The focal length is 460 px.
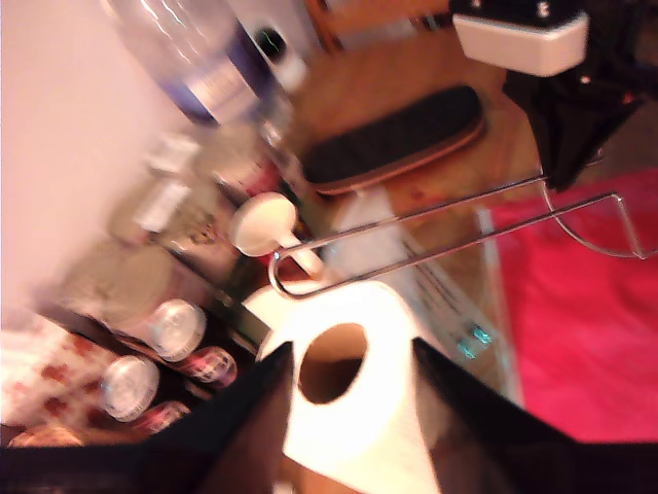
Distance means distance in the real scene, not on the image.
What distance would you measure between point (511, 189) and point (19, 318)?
615mm

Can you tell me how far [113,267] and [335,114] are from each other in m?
0.40

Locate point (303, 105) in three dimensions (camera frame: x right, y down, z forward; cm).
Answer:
(-5.6, -25.5, 80.8)

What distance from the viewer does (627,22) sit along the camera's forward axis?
0.26 metres

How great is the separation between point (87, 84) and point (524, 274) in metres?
0.60

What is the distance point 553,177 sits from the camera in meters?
0.34

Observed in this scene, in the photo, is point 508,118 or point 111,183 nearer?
point 508,118

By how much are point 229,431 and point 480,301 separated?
40.9cm

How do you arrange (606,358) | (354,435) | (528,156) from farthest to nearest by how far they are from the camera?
(528,156) > (606,358) > (354,435)

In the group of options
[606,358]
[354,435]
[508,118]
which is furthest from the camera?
[508,118]

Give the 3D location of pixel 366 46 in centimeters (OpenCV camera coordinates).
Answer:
(5.3, -36.0, 81.8)

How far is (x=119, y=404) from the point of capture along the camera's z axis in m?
0.45

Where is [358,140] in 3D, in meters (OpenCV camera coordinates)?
(0.029, -0.148, 0.615)

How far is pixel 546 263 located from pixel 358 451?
308mm

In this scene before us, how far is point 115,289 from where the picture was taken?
1.780 feet

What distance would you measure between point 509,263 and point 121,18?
569 millimetres

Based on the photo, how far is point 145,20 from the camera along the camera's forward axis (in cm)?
60.7

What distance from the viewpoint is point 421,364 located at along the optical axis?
0.380 ft

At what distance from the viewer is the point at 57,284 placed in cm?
62.1

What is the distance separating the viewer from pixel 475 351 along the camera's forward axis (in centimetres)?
43.5

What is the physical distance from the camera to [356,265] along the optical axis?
21.89 inches

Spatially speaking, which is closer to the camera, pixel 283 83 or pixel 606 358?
pixel 606 358

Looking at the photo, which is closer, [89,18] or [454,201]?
[454,201]
